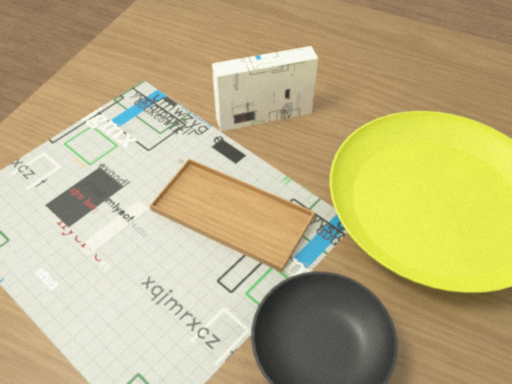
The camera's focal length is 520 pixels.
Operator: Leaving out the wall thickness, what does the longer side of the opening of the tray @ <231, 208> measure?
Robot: 17 cm
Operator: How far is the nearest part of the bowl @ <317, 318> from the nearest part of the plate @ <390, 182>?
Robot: 3 cm
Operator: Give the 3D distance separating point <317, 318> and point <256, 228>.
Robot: 13 cm
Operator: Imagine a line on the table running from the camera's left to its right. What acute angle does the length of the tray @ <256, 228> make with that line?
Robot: 29 deg
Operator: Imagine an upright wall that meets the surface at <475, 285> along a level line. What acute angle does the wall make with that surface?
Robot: 54 deg
